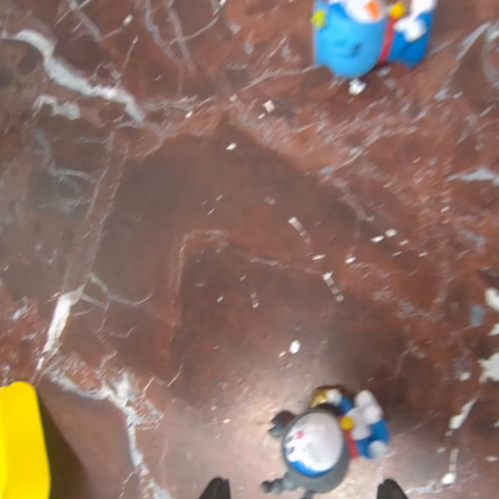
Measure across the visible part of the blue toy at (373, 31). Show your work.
Real span ≈ 4.5 cm
Edges: (314, 30), (430, 33)
Span in the image = √((430 - 314)² + (33 - 30)²) = 116 px
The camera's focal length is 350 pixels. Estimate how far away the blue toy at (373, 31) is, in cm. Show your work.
Depth = focal length × real span / span in the image = 350 × 4.5 / 116 = 13.6 cm
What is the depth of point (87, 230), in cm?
20.1
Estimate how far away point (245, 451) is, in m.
0.17
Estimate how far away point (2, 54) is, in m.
0.22
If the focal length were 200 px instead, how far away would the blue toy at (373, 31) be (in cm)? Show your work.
Depth = focal length × real span / span in the image = 200 × 4.5 / 116 = 7.8 cm
